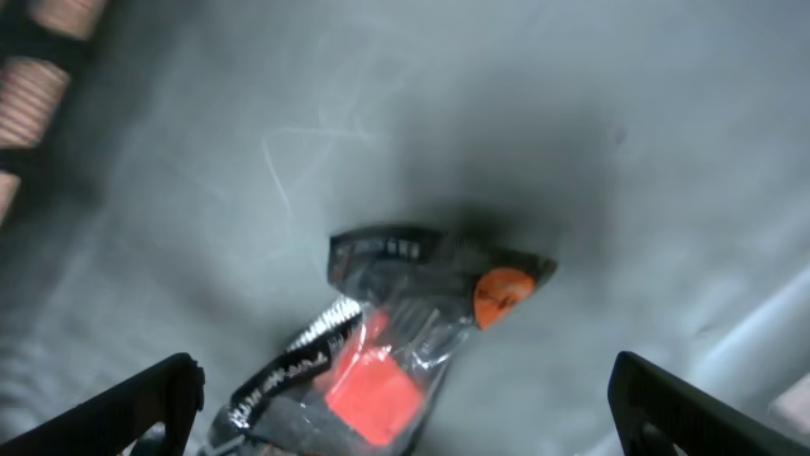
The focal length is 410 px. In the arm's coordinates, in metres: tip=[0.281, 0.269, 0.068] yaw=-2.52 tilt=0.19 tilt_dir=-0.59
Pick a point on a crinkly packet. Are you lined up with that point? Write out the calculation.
Crinkly packet: pixel (379, 332)
Spot straight below the gripper: (408, 322)
Offset right in the image ~ -0.009 m
Offset up in the image ~ -0.004 m
Image right, in the arm's axes = (cos(yaw), sin(yaw)) = (cos(-2.52), sin(-2.52)) = (-0.813, -0.582)
Image up, in the arm's axes = (-sin(yaw), cos(yaw)) = (0.582, -0.813)
Move = offset right * image right + offset up * image up = -0.009 * (-0.813, -0.582) + (-0.004) * (0.582, -0.813) = (0.005, 0.008) m
New position = tip + move = (0.281, 0.269) + (0.005, 0.008) = (0.286, 0.277) m
Distance to move = sqrt(0.005**2 + 0.008**2) = 0.009 m
Lined up (within 0.02 m)? 0.009 < 0.02, so yes
